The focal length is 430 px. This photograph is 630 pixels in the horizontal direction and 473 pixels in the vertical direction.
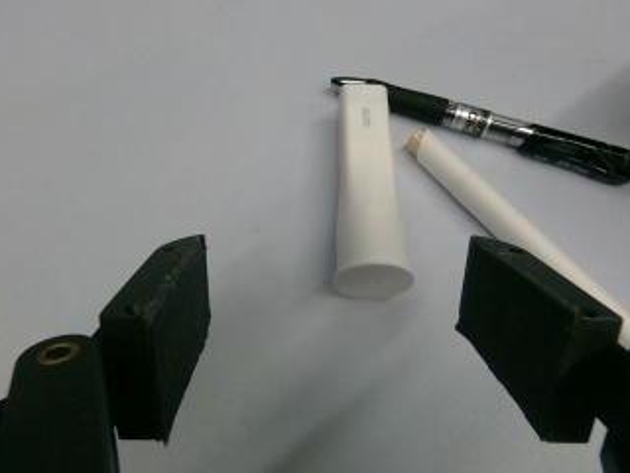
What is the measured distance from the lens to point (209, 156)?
0.182m

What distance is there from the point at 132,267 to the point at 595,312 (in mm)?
142

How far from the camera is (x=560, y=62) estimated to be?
0.226 meters

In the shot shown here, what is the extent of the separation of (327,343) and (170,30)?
0.184 meters

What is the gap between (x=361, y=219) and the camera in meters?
0.143

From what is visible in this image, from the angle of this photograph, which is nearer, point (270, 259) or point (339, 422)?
point (339, 422)

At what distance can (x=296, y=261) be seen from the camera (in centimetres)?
16.0

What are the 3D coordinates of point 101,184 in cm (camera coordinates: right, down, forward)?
(-8.9, -2.2, 17.2)

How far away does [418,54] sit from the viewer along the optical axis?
8.78 inches

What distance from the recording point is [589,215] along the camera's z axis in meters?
0.178

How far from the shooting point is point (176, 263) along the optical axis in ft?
0.268

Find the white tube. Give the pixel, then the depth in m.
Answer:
(369, 198), 0.148 m

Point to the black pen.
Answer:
[512,135]

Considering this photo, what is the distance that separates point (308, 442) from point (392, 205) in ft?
0.266

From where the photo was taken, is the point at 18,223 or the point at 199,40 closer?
the point at 18,223

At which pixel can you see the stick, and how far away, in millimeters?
(512, 223), 160 millimeters

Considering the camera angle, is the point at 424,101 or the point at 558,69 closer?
the point at 424,101

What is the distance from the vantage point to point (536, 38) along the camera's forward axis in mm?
235

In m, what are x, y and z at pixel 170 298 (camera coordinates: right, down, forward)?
(-0.025, 0.011, 0.073)

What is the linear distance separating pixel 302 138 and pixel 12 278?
0.415 ft
